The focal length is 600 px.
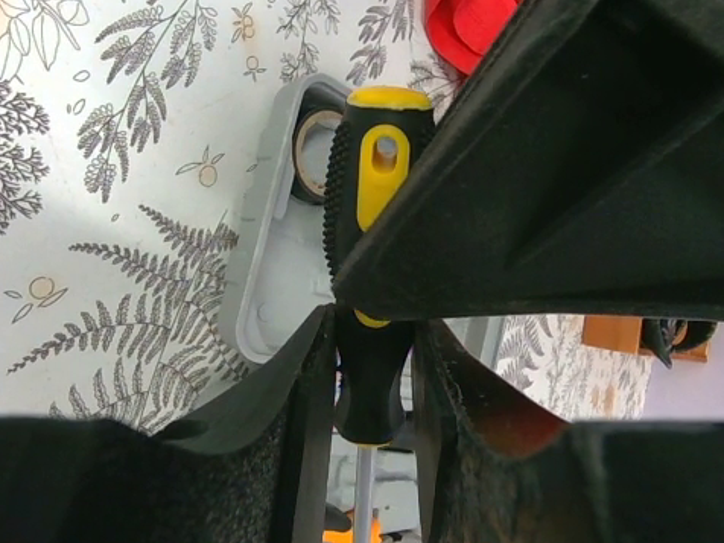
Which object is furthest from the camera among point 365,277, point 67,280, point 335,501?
point 335,501

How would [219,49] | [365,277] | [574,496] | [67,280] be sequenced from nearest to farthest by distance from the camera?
[574,496] → [365,277] → [67,280] → [219,49]

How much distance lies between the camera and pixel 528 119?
8.7 centimetres

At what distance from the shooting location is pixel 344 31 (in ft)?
0.920

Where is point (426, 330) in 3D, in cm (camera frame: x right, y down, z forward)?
(1.3, 1.2, 12.3)

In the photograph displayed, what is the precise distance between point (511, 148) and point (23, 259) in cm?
16.6

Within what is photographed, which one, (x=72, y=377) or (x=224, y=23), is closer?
(x=72, y=377)

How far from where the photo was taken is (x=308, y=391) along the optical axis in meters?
0.098

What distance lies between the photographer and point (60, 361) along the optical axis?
20.4cm

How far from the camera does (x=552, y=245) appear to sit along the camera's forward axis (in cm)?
9.9

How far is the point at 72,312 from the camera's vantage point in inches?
8.05

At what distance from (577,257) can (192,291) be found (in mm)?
172

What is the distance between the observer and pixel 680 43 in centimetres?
7.6

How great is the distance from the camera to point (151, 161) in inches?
8.60

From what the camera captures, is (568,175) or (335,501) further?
(335,501)

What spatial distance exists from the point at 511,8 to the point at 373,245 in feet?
0.926

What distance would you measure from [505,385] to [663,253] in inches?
1.34

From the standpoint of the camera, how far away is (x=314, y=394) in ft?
0.344

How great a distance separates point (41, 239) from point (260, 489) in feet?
0.542

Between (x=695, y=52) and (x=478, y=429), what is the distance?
2.23 inches

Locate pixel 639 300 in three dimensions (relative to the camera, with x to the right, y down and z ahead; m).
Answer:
(0.047, 0.005, 0.099)

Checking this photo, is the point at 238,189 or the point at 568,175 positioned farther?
the point at 238,189

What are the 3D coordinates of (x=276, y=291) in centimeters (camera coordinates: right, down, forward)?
(-3.7, 0.8, 26.1)
